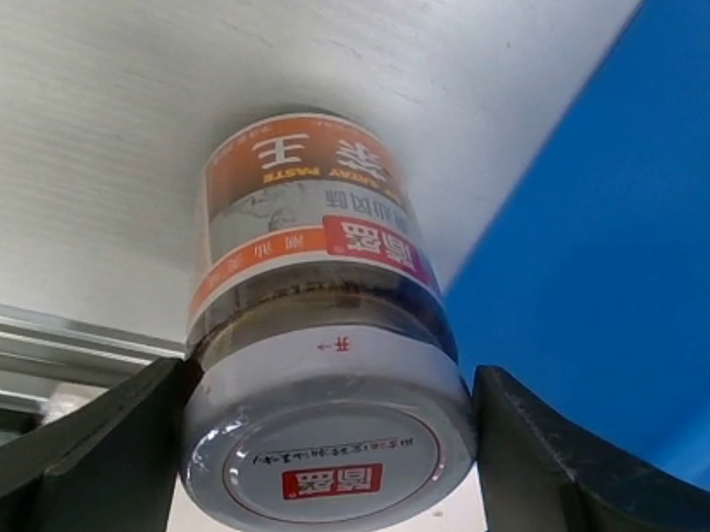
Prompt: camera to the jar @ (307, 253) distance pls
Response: 138 mm

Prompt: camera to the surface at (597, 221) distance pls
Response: 175 mm

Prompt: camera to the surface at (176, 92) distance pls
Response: 183 mm

